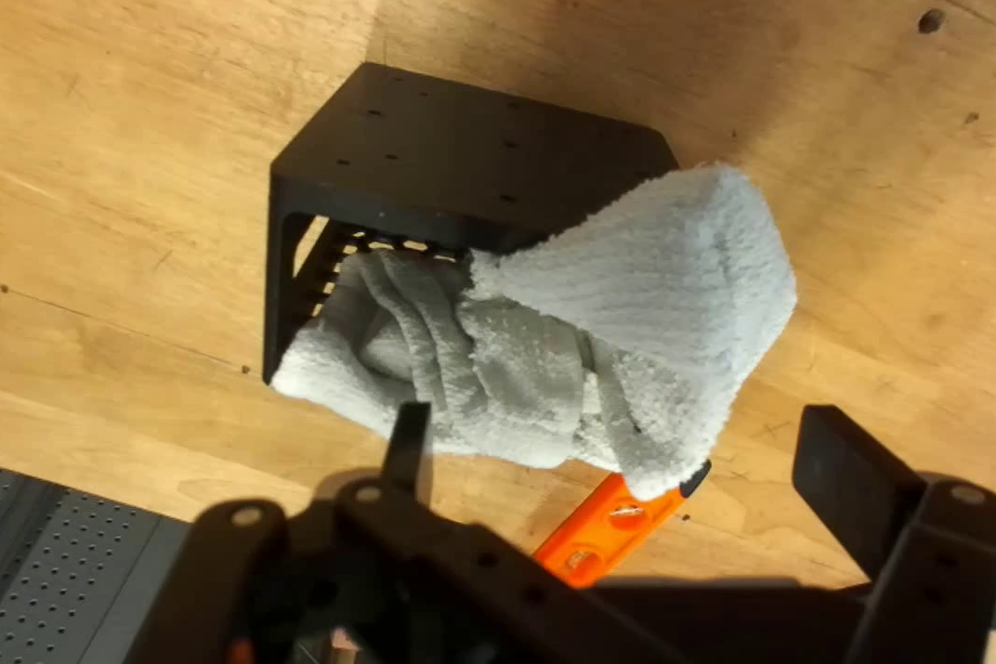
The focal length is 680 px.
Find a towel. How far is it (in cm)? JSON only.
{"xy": [531, 358], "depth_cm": 22.0}
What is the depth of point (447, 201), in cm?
19.7
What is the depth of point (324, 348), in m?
0.21
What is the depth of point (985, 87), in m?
0.29
